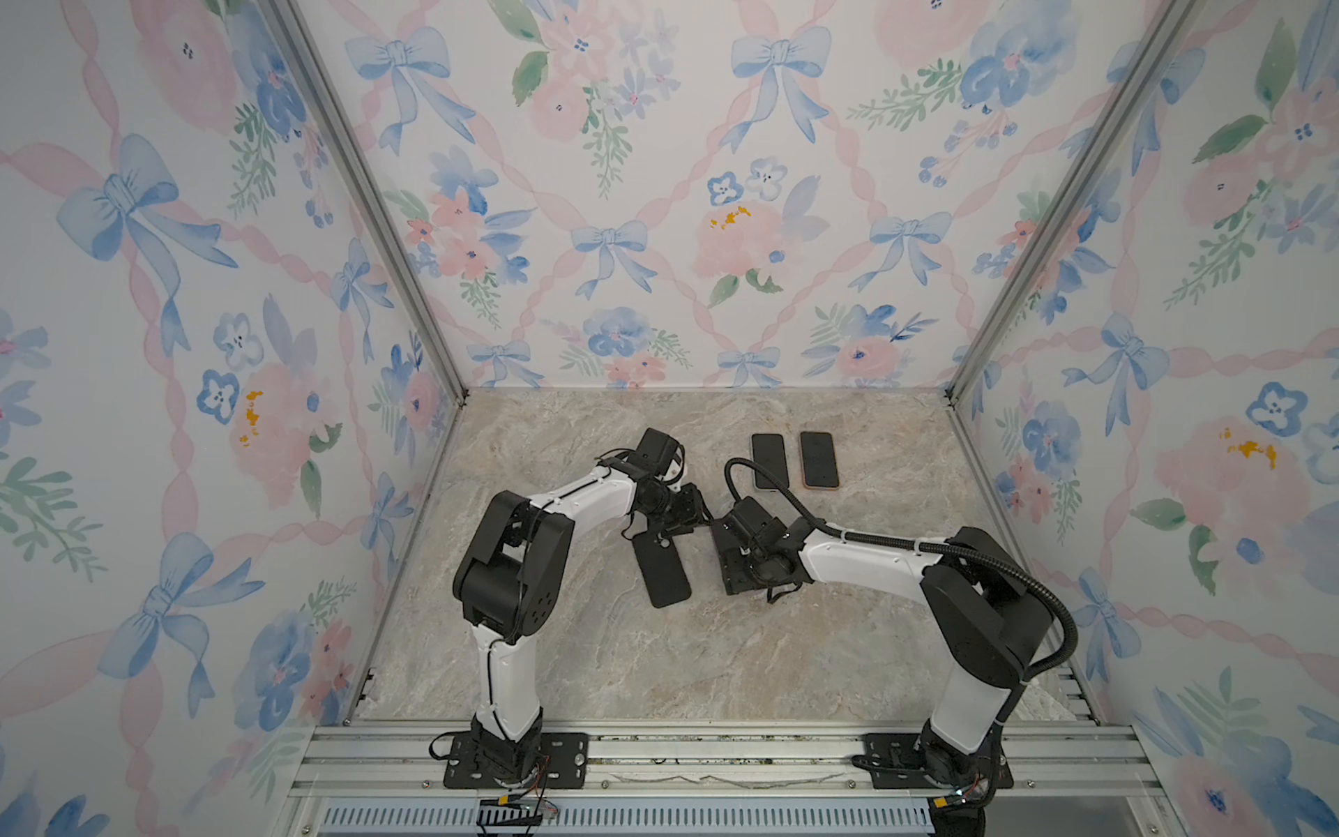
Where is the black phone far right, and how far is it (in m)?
(819, 470), 1.086 m
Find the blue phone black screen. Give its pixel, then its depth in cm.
(770, 458), 110.3 cm
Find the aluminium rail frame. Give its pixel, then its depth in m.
(1077, 762), 0.771 m
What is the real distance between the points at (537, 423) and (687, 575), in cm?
49.8
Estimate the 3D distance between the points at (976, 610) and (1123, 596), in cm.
57.1
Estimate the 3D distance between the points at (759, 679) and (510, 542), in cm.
49.1
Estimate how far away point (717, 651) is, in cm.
86.3
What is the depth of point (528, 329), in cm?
113.6
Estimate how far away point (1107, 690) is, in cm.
84.2
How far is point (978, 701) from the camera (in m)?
0.56
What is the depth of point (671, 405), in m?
1.21
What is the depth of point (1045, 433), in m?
0.98
